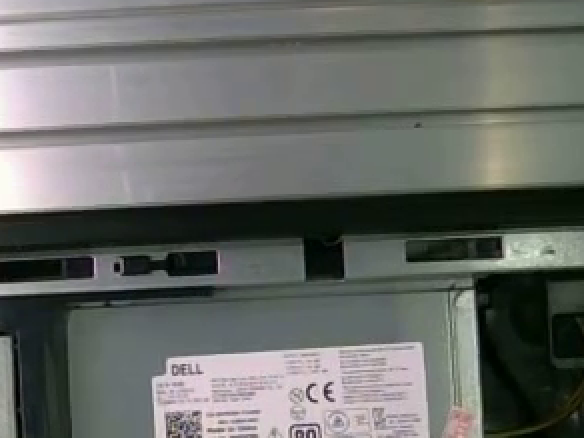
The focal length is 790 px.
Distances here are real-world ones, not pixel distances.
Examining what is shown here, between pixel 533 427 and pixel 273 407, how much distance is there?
0.193 metres

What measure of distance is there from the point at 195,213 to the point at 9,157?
0.661 feet

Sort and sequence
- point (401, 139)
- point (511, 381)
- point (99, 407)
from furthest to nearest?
point (401, 139), point (511, 381), point (99, 407)

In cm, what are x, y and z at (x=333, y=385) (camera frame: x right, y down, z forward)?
(1.1, 4.7, 22.0)

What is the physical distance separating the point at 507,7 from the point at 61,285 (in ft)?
0.963

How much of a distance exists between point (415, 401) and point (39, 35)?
27.1 cm

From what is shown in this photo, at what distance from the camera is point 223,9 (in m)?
0.402

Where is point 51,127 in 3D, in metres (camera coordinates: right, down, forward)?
(-0.117, -0.044, 0.384)

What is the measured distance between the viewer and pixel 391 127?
401mm

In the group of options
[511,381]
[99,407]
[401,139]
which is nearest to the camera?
[99,407]

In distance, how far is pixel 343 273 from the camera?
217mm

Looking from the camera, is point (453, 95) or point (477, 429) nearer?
point (477, 429)

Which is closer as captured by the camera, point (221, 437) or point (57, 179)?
point (221, 437)

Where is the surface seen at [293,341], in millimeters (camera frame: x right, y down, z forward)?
(0, 34, 220)

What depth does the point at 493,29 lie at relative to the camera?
0.414 meters

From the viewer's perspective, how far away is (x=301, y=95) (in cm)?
39.9

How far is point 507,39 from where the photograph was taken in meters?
0.414

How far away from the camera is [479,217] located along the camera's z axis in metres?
0.220

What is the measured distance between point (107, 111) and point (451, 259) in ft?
0.732

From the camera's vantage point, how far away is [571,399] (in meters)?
0.336

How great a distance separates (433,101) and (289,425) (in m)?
0.231

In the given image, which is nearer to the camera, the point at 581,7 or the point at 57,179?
the point at 57,179

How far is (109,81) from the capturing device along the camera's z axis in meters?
0.390
